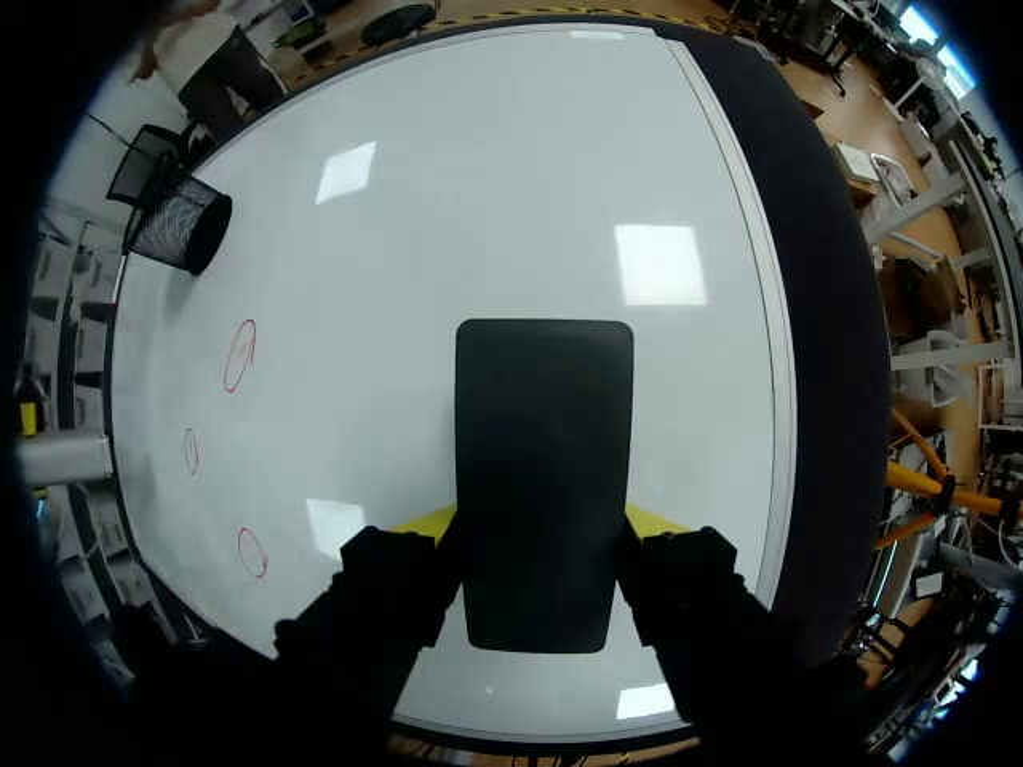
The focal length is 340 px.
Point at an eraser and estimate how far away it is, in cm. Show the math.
Pixel: (544, 481)
Edges: (456, 482), (626, 489)
Size in pixels = sqrt((626 - 456)^2 + (489 - 482)^2) = 170 px
True size ≈ 4.7 cm
Depth = focal length * true size / size in pixels = 340 * 4.7 / 170 = 9.4 cm
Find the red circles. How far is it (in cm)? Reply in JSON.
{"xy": [242, 357], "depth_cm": 17.3}
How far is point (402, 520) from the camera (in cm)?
16.0
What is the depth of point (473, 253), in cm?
16.0
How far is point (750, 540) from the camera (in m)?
0.14
